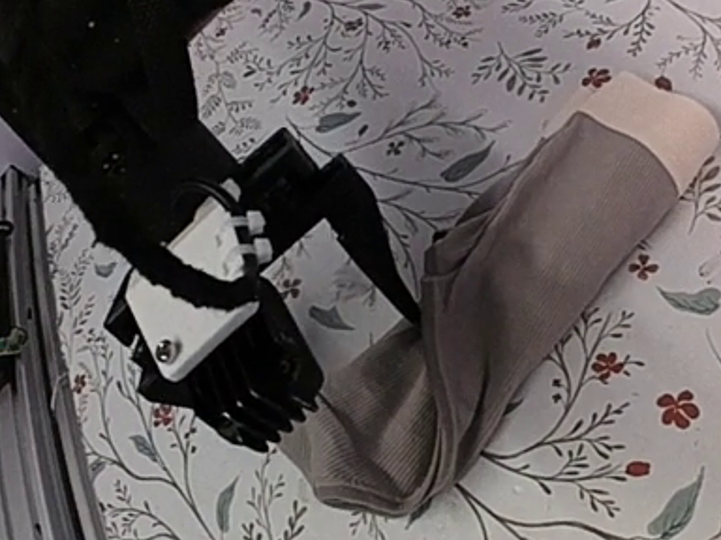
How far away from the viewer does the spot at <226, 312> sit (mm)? 177
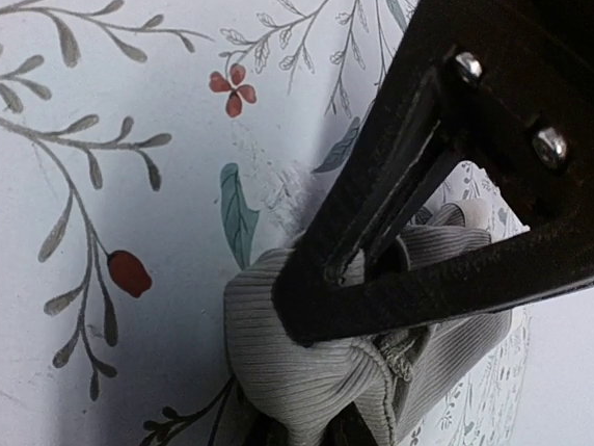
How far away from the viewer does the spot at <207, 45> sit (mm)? 84
